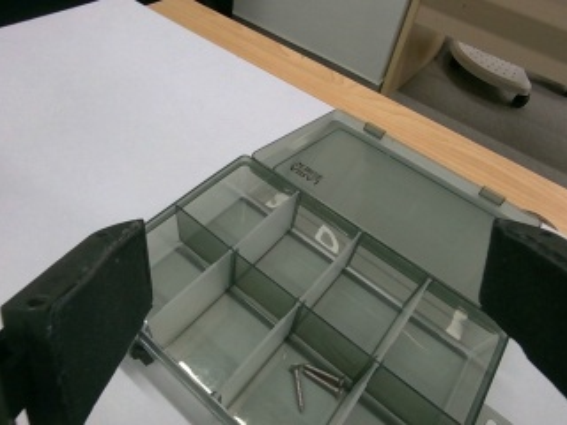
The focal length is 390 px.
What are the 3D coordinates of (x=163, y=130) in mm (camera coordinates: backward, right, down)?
(-336, -105, -72)

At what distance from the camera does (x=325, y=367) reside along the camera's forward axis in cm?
22.1

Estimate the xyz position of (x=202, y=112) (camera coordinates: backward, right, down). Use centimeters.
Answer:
(-36.0, -7.5, -9.4)

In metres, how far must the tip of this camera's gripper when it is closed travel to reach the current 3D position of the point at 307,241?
0.166

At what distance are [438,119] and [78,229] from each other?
1.439 meters

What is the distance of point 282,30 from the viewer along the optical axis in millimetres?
1528

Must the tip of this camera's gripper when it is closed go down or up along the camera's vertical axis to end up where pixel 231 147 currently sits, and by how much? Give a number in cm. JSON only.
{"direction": "up", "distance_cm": 6.2}

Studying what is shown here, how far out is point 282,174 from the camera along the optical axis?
0.291m

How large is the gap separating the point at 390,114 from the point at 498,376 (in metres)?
0.284

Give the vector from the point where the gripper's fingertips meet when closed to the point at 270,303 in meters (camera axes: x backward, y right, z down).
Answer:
(-0.115, -0.016, 0.047)

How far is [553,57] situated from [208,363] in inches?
50.11

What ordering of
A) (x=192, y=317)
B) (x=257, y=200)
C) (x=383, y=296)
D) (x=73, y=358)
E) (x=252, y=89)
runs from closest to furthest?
(x=73, y=358) → (x=192, y=317) → (x=383, y=296) → (x=257, y=200) → (x=252, y=89)

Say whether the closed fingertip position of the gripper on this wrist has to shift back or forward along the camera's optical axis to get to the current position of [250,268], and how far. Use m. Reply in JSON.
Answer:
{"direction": "forward", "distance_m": 0.102}

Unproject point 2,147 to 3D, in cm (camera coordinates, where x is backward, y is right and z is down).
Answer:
(-29.9, -22.0, -5.1)

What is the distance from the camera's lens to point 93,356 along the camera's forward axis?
0.062 meters

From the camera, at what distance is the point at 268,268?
10.18 inches

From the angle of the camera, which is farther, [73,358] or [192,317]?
[192,317]

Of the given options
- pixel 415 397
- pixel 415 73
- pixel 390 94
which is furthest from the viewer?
pixel 415 73

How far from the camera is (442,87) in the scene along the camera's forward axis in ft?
5.269

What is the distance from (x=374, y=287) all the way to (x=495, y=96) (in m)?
1.676

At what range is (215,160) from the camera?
0.321m

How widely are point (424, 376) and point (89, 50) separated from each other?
428 millimetres

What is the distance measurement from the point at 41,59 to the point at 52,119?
100 mm

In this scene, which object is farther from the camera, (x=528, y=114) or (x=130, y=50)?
(x=528, y=114)

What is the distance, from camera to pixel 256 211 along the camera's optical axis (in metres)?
0.290

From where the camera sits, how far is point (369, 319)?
0.803 feet

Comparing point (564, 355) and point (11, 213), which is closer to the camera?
point (564, 355)
